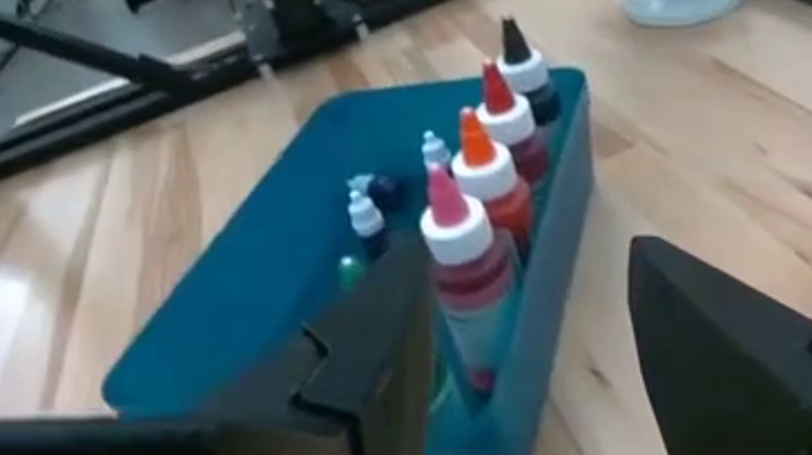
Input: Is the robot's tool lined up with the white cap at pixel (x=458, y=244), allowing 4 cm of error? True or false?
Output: false
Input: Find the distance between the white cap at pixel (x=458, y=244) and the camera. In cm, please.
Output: 28.9 cm
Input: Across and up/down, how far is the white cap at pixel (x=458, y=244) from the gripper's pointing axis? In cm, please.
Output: left: 1.4 cm and down: 8.5 cm
